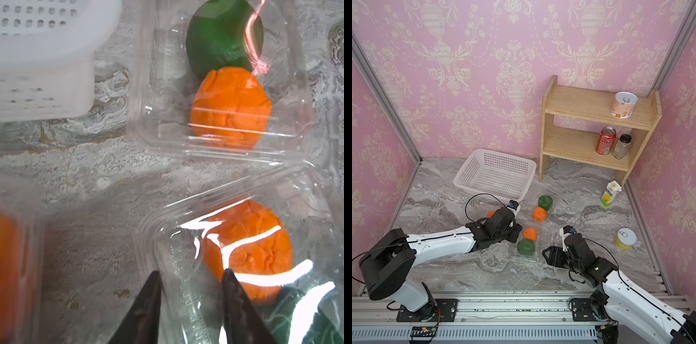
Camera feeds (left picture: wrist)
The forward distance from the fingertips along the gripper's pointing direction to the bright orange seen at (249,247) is 3 cm.
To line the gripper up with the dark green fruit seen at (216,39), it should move 2 cm to the right and 11 cm up.
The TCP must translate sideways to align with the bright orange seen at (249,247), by 4 cm to the right.
